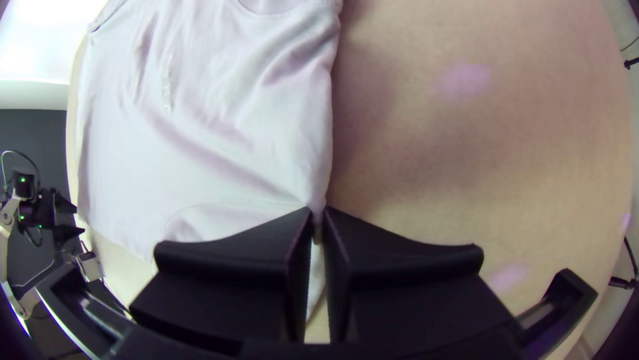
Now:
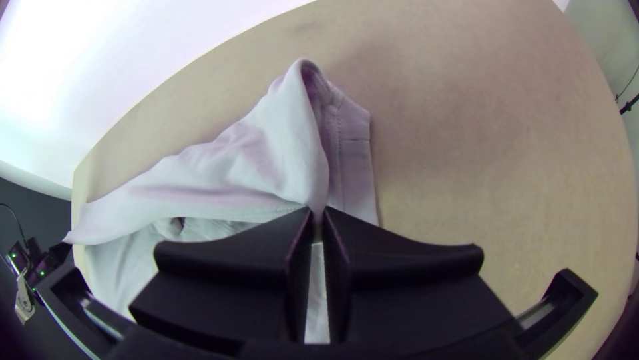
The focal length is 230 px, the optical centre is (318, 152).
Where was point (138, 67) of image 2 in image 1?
out of view
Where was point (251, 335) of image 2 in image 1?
on the gripper
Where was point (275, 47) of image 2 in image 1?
out of view
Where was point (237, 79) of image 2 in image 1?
out of view
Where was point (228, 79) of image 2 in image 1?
out of view
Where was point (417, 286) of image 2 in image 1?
on the gripper
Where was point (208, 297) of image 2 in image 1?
on the gripper
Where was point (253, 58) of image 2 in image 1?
out of view
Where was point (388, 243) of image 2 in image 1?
on the gripper
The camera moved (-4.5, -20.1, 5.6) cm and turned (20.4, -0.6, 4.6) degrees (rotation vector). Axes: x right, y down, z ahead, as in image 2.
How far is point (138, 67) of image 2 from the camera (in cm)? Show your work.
Same point in image 1: out of view, so can't triangulate
Estimated depth ≈ 24.2 cm
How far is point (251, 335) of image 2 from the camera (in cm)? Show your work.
Same point in image 1: it moves with the camera, so can't triangulate
Estimated depth ≈ 2.6 cm
